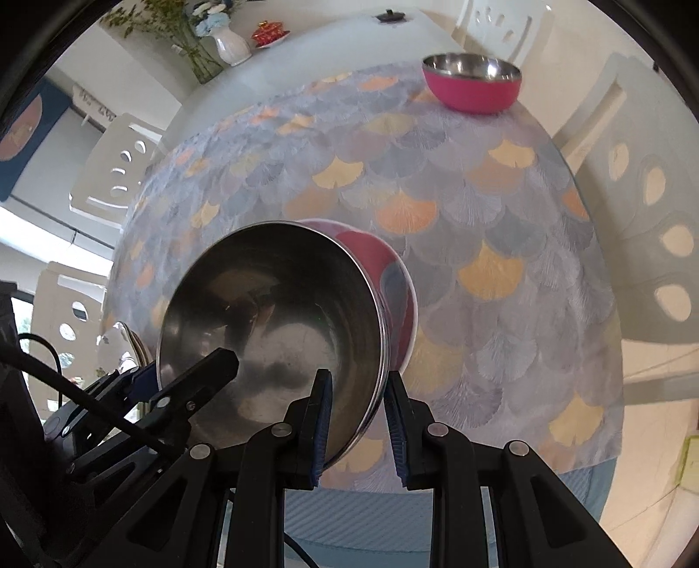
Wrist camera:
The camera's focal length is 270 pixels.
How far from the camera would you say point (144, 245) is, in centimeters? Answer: 35.5 cm.
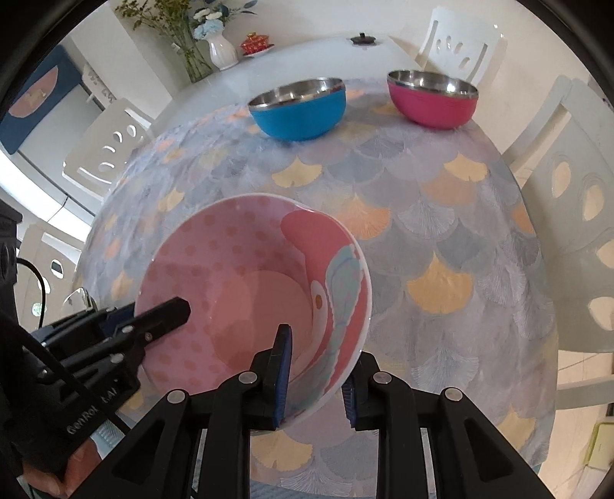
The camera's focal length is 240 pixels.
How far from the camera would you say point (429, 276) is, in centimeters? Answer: 17.3 cm.
